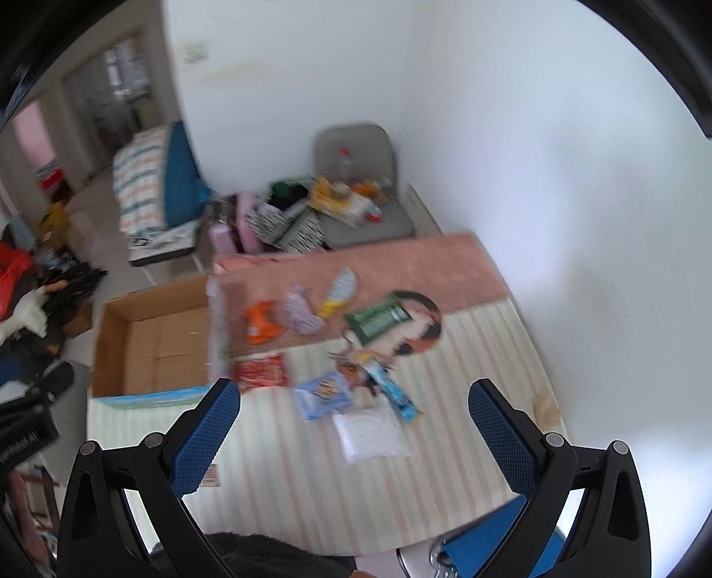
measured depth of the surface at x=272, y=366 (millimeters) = 529
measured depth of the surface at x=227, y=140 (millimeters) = 1018
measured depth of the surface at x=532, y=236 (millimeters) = 546
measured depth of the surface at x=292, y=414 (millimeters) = 502
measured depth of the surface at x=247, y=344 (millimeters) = 575
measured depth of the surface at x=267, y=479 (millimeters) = 427
